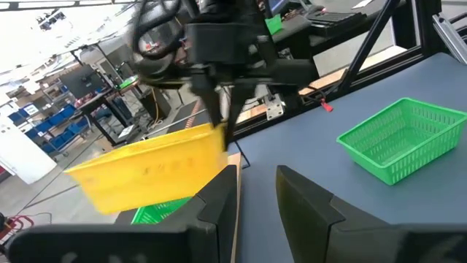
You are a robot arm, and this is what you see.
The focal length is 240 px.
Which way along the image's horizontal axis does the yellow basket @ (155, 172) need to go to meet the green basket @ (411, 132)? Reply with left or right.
right

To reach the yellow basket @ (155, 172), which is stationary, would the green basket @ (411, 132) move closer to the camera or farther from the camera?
closer

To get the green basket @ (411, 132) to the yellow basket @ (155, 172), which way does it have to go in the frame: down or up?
down

